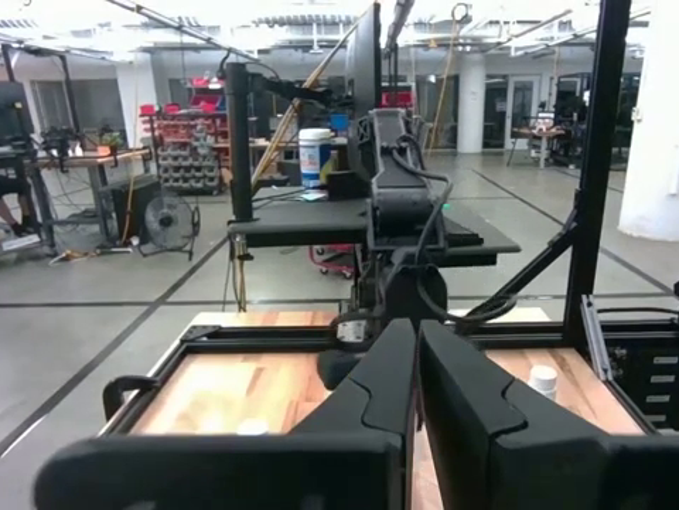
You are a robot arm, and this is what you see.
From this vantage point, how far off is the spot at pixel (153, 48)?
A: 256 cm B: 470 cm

B

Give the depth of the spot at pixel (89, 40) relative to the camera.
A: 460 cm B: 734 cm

A

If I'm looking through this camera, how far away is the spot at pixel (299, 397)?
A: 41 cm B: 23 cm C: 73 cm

C

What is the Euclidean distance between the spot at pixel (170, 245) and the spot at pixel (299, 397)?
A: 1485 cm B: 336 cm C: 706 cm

B

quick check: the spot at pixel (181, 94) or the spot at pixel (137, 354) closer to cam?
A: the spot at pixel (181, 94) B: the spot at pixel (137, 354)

B

